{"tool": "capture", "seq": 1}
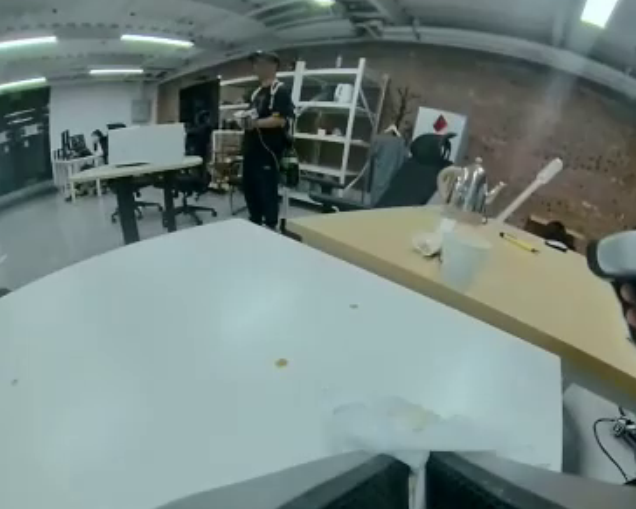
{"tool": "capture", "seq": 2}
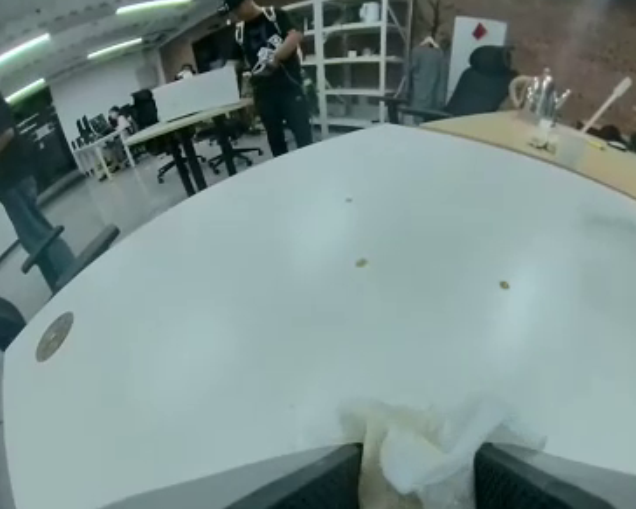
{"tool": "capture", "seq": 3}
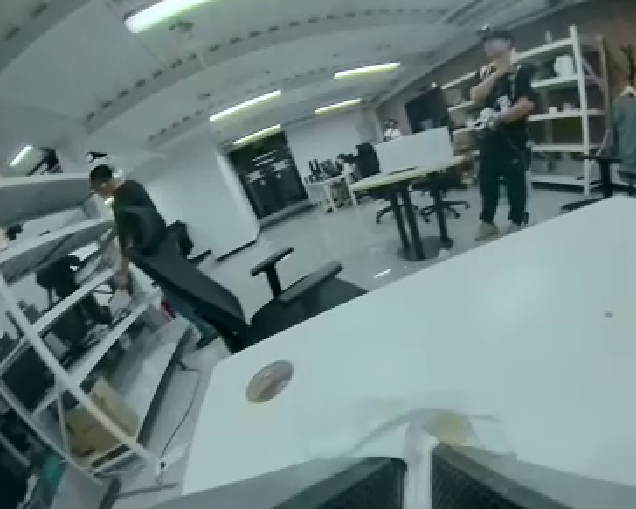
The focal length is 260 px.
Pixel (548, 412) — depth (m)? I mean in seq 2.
0.08 m
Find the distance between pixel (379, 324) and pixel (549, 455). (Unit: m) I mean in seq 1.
0.20 m
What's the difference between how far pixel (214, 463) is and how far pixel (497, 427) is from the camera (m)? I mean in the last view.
0.08 m
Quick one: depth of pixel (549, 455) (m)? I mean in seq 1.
0.10 m
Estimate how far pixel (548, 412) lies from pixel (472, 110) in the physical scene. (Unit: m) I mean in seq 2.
1.54 m
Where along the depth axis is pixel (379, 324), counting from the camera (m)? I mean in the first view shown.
0.26 m
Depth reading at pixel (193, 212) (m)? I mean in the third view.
5.67 m
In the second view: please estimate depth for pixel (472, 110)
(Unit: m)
1.19 m
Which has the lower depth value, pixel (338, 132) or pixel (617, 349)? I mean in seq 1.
pixel (617, 349)
